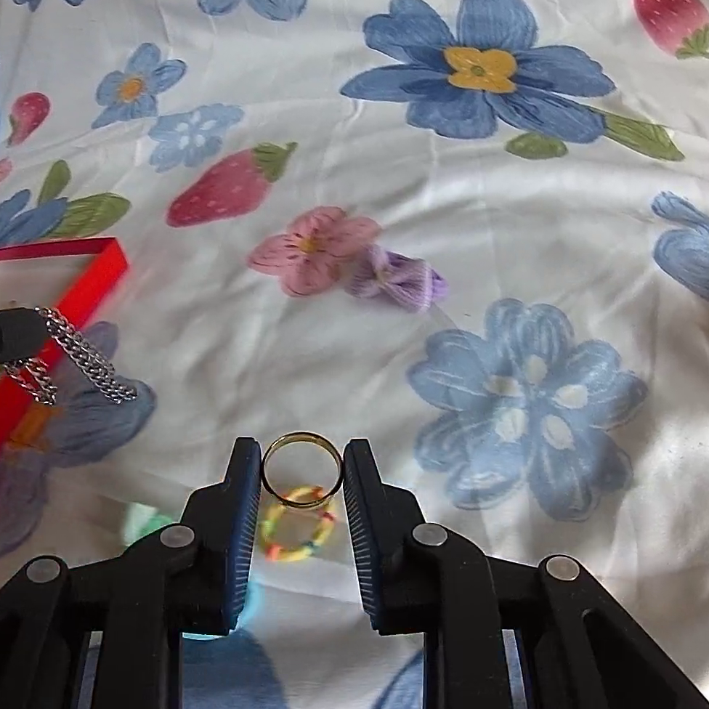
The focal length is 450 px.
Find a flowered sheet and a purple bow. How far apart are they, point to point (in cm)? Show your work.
Flowered sheet: pixel (569, 81), depth ≈ 33.4 cm
Purple bow: pixel (407, 281), depth ≈ 21.2 cm
Difference across the image ≈ 31.7 cm
Depth difference = 33.4 − 21.2 = 12.2 cm
Total distance = √(difference across the image² + depth difference²) = √(31.7² + 12.2²) = 34.0 cm
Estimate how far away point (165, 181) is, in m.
0.418
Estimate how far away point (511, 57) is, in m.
0.358
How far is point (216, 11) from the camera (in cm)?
42.8
